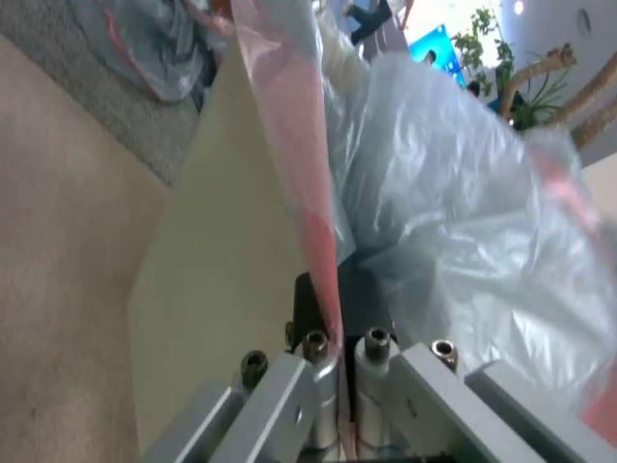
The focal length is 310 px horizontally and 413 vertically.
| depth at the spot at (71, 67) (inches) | 20 |
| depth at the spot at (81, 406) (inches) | 16 |
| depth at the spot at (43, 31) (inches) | 19 |
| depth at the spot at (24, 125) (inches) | 17 |
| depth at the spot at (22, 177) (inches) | 16 |
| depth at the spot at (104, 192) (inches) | 20 |
